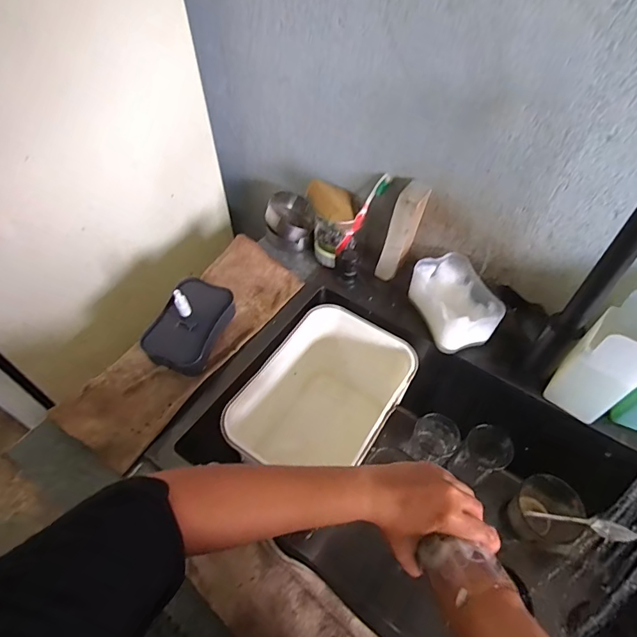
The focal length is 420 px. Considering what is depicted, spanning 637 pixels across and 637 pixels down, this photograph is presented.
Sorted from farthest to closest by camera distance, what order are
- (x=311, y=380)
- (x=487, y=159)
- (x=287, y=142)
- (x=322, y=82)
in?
(x=311, y=380), (x=287, y=142), (x=322, y=82), (x=487, y=159)

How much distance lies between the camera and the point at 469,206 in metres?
0.611

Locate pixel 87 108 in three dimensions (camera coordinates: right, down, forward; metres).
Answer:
(-0.327, -0.298, 0.591)

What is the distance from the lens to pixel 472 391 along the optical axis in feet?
2.646

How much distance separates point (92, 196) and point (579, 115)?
2.165 feet

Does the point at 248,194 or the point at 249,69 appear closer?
the point at 249,69

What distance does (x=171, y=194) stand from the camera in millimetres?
752

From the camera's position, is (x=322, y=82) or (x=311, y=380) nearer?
(x=322, y=82)

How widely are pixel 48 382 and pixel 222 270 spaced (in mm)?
403

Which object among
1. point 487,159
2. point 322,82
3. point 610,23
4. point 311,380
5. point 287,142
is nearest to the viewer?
point 610,23

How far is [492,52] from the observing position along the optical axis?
47.0cm

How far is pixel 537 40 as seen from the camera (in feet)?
1.446

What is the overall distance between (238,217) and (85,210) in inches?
13.59

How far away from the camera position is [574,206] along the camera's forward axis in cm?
52.8

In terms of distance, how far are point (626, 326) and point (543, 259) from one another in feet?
0.452

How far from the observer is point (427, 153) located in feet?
1.964

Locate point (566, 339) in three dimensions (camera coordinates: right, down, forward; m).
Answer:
(0.320, 0.028, 0.537)

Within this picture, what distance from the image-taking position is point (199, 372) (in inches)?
23.50

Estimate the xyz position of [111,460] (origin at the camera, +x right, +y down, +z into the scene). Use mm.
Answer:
(-258, 177, 519)

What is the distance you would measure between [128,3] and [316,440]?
30.57 inches

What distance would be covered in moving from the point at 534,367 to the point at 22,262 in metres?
0.753

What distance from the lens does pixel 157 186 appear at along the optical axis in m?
0.726
